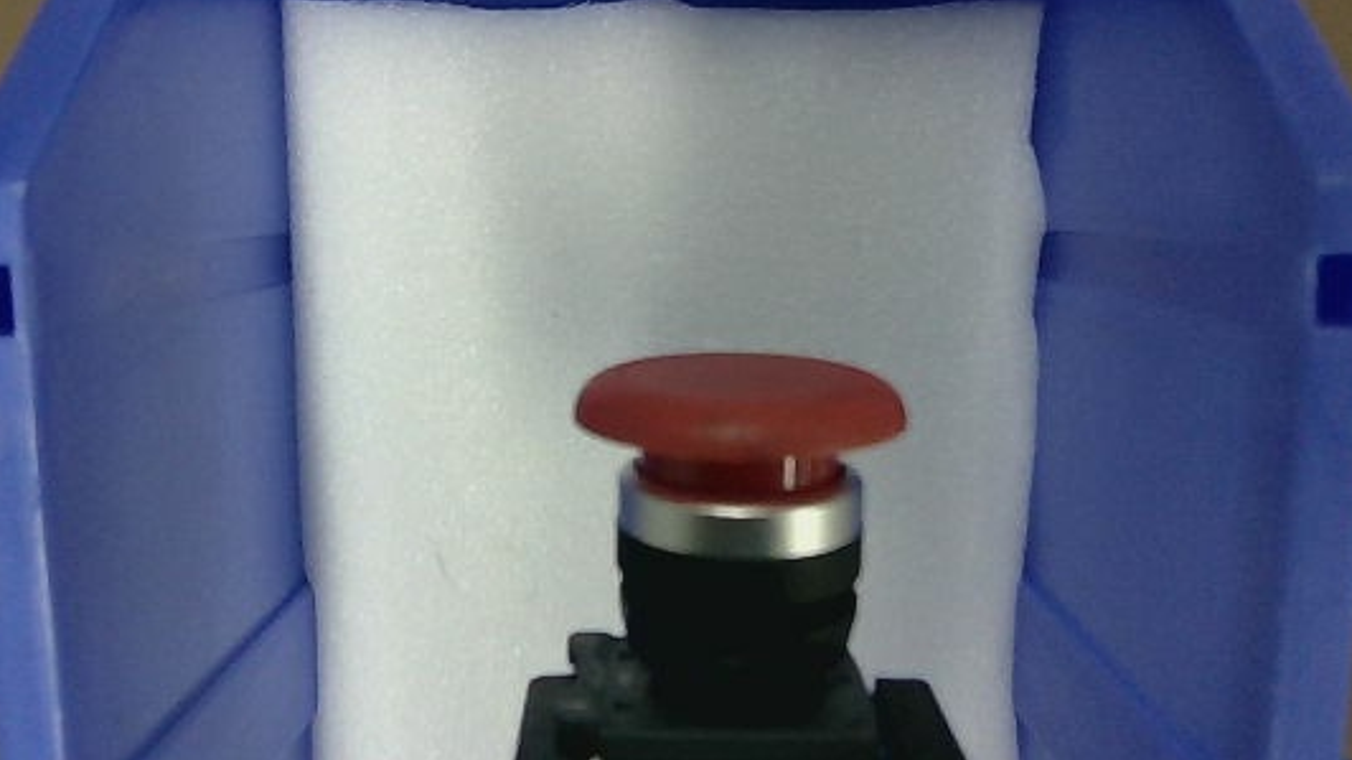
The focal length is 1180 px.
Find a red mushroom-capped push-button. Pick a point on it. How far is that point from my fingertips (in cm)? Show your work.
Where the fingertips would meet: pixel (745, 744), depth ≈ 16.0 cm
Red mushroom-capped push-button: pixel (730, 425), depth ≈ 15.5 cm
Ahead = object depth − fingertip depth = 15.5 − 16.0 = -0.5 cm
Right of the fingertips ≈ -0.2 cm
Down from the fingertips ≈ -4.4 cm
Straight-line distance = √(ahead² + right² + down²) = √((-0.5)² + (-0.2)² + (-4.4)²) = 4.4 cm
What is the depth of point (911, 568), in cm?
28.2
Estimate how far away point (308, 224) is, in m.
0.27
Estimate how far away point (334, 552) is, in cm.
28.3
